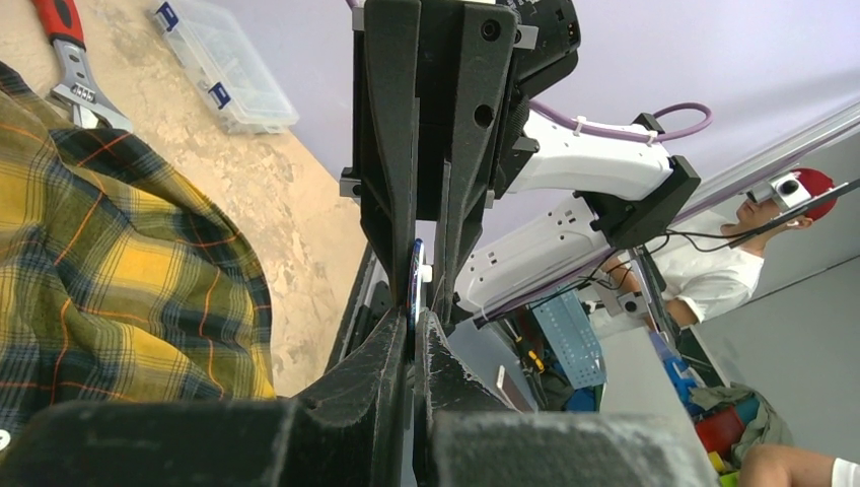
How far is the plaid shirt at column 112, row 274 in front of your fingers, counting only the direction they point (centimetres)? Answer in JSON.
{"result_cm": 14.5}

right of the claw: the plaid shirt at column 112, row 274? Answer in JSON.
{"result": false}

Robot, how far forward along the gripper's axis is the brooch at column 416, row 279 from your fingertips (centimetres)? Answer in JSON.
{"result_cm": 1.4}

